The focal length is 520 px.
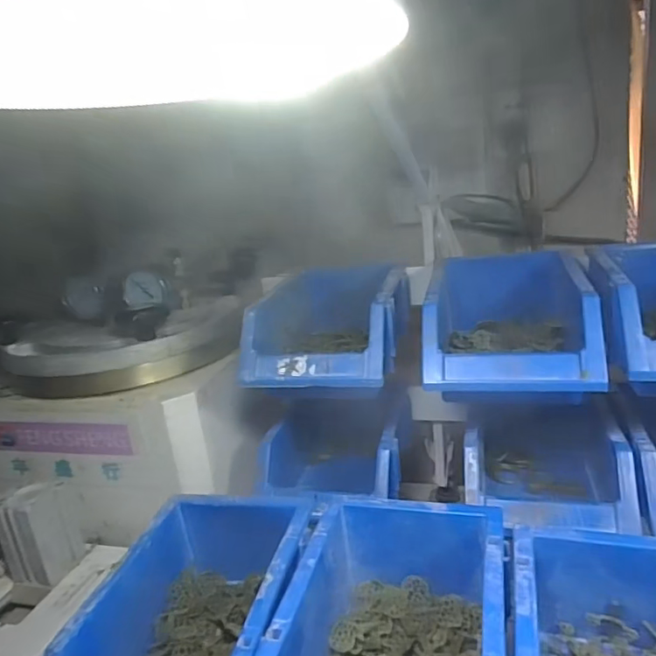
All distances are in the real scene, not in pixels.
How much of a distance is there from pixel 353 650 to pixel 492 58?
2.279 ft

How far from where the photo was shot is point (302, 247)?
0.801 m

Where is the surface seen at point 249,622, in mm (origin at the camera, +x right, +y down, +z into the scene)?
(-44, 164, 291)

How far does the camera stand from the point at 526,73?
68.4cm

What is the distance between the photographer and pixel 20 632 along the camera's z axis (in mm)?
405

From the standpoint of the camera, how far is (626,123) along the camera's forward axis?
2.375 feet

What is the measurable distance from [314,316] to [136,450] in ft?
0.717

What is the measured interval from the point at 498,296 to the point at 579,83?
0.384 meters

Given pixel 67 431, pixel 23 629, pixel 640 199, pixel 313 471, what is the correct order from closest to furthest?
1. pixel 23 629
2. pixel 67 431
3. pixel 313 471
4. pixel 640 199

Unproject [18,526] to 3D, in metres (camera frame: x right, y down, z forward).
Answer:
(-0.258, 0.166, 0.434)

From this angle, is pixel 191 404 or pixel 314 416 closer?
pixel 191 404

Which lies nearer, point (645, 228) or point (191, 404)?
point (191, 404)

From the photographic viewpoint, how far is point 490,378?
1.246 feet

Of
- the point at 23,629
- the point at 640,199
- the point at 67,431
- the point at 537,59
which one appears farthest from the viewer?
the point at 640,199

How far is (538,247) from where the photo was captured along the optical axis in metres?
0.713

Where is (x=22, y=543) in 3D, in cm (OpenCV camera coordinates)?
(-25.9, 18.2, 44.1)

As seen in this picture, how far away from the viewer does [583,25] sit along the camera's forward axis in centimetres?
67.1

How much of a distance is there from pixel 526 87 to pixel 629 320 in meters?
0.462

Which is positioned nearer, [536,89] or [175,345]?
[175,345]

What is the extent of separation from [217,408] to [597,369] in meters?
0.330

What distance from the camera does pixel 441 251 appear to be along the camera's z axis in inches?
21.60

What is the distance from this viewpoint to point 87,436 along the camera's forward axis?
0.491m

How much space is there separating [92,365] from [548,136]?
631 mm
